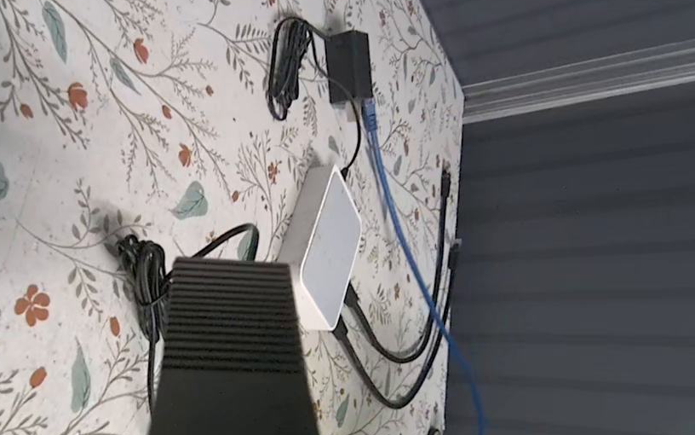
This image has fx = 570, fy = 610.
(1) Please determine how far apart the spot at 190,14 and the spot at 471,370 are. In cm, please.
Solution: Somewhere around 66.9 cm.
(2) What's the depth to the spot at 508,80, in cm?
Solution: 96.6 cm or so.
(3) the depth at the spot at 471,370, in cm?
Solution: Somewhere near 86.6 cm.
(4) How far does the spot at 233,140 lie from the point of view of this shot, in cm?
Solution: Maybe 37.4 cm.
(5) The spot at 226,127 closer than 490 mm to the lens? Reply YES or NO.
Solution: YES
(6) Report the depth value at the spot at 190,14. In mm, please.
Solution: The spot at 190,14 sits about 342 mm away.
